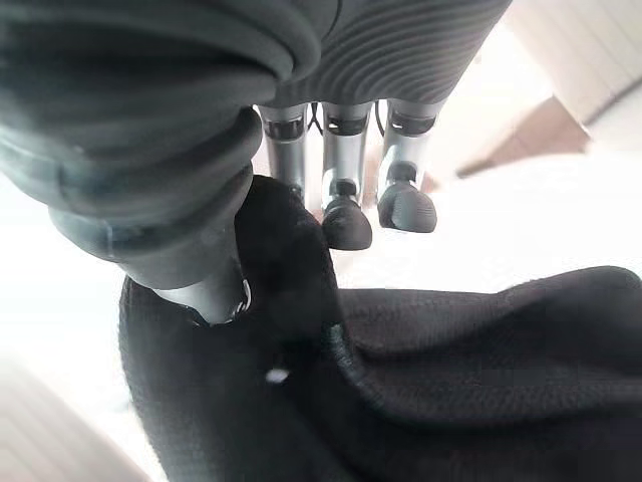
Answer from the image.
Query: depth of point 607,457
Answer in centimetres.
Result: 8.9 cm
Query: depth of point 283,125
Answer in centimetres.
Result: 11.9 cm
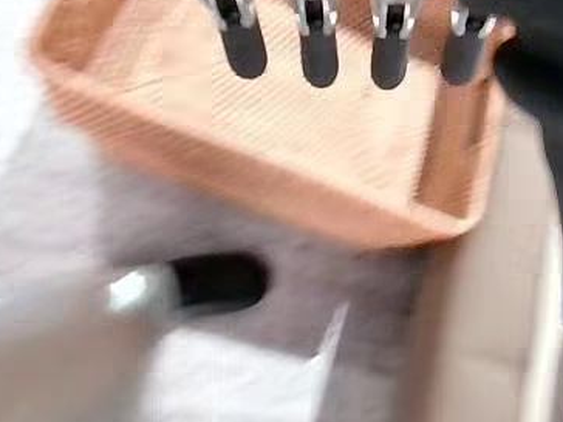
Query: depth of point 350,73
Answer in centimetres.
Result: 56.5 cm
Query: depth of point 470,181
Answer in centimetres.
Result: 44.5 cm
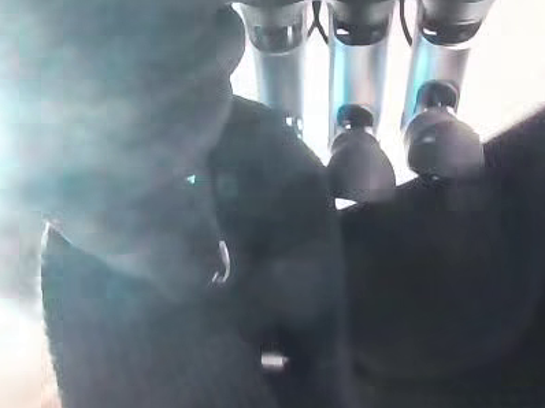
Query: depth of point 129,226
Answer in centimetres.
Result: 8.5 cm
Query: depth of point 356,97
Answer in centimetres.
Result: 12.2 cm
